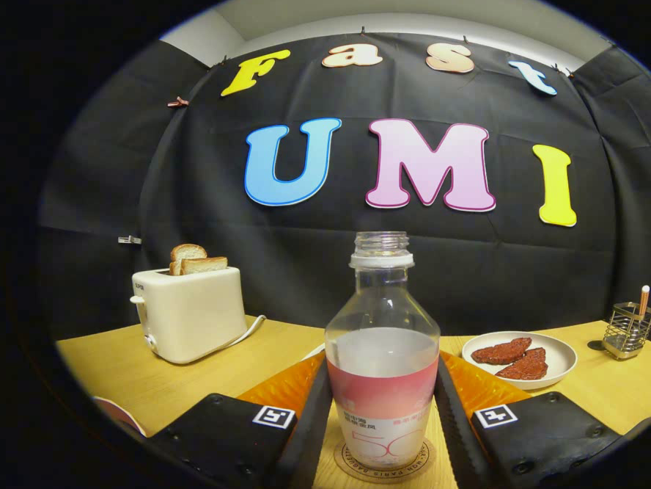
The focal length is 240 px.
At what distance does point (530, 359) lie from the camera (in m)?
0.23

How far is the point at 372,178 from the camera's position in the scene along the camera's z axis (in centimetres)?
59.6

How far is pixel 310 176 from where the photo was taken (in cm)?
64.9

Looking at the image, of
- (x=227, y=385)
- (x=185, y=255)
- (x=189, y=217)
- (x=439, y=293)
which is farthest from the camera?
(x=189, y=217)

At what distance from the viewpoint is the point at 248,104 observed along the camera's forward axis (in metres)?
0.76

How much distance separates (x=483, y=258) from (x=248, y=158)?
2.567 ft

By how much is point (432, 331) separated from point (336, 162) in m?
0.61

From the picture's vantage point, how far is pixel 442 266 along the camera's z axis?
535mm

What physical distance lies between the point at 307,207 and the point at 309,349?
0.42 meters

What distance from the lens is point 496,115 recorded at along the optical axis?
49.2 cm

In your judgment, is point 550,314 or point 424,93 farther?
point 424,93

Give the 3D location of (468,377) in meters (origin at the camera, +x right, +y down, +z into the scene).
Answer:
(0.067, 0.078, 0.087)

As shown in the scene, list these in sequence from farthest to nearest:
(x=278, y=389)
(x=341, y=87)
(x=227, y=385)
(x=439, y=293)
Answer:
(x=341, y=87) → (x=439, y=293) → (x=227, y=385) → (x=278, y=389)

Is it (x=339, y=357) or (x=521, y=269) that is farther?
(x=521, y=269)

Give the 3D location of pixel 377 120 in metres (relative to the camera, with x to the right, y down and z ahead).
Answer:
(0.126, -0.414, 0.598)

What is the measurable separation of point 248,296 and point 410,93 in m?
0.87

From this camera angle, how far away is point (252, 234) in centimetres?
70.4

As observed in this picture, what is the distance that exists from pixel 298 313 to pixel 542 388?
60.5 cm

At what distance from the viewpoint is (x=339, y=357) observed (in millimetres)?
103

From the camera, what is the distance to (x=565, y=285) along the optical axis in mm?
416

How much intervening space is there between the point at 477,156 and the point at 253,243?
696mm

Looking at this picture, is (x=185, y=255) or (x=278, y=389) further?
(x=185, y=255)

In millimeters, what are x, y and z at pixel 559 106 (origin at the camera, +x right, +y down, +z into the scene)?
(795, -636, 405)
